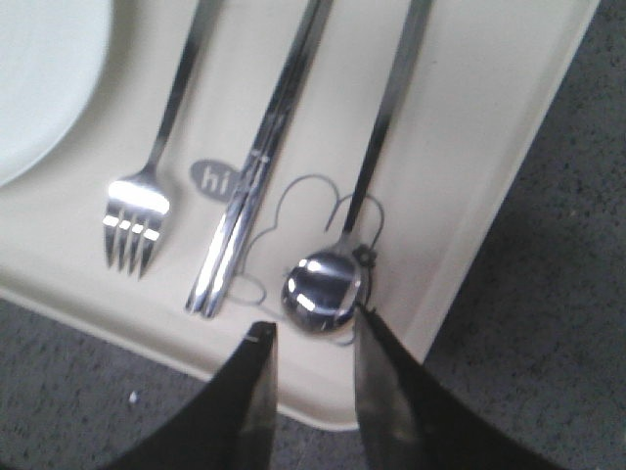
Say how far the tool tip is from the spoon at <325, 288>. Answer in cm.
My estimate: 10.1 centimeters.
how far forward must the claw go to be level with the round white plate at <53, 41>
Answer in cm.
Around 11.9 centimeters to go.
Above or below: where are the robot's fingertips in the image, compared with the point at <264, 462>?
The robot's fingertips appear above the point at <264, 462> in the image.
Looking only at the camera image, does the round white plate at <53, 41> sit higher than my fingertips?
Yes.
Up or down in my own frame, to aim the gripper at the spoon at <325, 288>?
Go down.
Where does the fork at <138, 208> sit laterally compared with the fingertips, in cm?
Maybe 7.5 centimeters left.
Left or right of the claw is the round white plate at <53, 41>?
Confirmed: left.
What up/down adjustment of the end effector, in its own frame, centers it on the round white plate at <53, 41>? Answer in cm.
Go 7.1 centimeters up.
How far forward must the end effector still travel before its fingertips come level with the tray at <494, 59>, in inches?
Approximately 4.9 inches.
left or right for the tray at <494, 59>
For the tray at <494, 59>, it's right.
